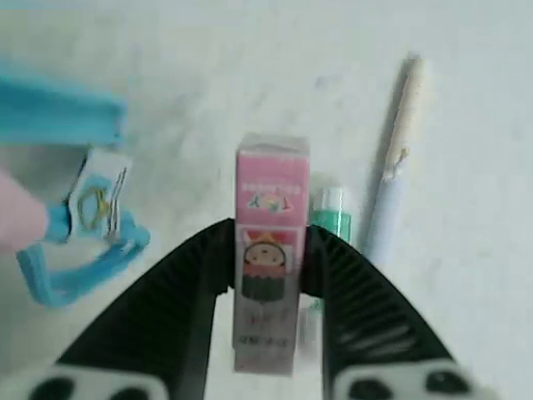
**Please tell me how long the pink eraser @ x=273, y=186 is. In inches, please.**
2.7in.

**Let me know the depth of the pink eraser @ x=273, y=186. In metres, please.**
0.121m.

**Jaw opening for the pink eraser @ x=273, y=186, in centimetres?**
1.8cm.

